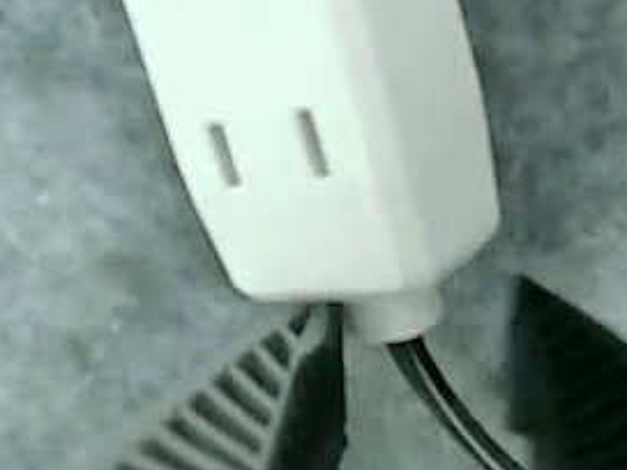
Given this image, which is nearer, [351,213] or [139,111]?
[351,213]

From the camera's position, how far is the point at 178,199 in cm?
13.0

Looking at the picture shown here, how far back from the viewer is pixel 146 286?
13.4 centimetres

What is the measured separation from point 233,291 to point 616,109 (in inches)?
2.07

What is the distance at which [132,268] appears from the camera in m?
0.133

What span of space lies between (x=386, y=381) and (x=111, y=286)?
1.42 inches

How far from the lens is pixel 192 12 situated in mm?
109

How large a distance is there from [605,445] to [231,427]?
0.114 feet

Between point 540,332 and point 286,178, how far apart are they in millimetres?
32

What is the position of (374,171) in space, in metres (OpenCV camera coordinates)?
(0.006, -0.006, 0.101)

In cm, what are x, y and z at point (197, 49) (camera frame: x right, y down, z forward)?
(-1.2, -1.9, 11.0)

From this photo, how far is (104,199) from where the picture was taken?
0.429 ft

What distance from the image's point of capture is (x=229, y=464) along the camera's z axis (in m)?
0.097

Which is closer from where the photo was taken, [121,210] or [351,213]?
[351,213]

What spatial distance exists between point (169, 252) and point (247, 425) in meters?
0.036

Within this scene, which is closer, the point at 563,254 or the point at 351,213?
the point at 351,213

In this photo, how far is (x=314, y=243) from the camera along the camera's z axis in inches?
4.32

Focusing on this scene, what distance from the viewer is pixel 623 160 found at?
124mm

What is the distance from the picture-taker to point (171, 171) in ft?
0.423

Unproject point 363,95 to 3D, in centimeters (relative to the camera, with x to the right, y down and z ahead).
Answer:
(0.5, -1.3, 9.9)

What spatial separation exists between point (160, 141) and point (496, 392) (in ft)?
0.174
